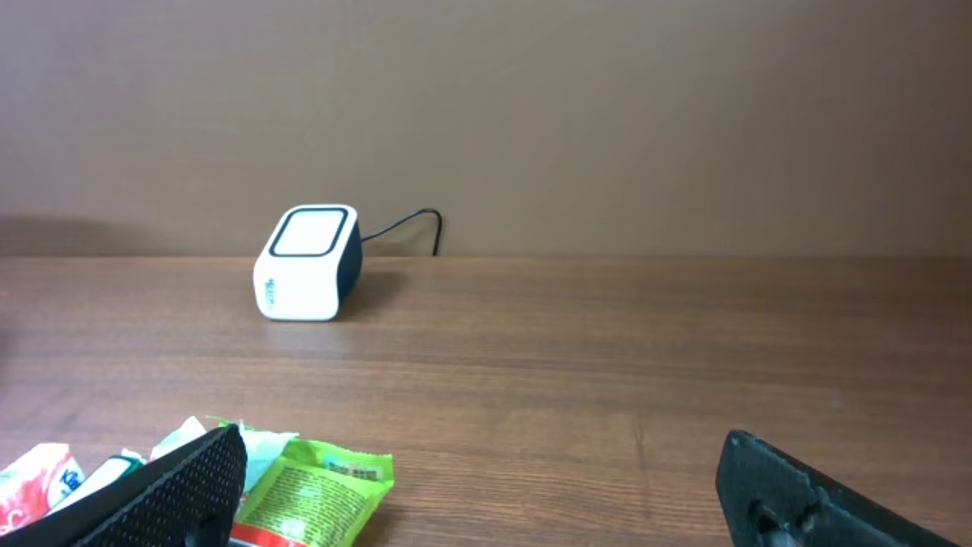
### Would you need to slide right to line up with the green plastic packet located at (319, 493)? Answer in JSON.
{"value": false}

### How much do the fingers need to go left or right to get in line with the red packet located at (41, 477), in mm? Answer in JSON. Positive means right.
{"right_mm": -245}

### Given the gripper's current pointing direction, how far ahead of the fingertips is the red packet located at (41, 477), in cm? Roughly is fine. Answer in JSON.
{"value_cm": 13}

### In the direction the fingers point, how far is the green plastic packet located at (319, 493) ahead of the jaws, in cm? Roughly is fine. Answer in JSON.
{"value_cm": 12}

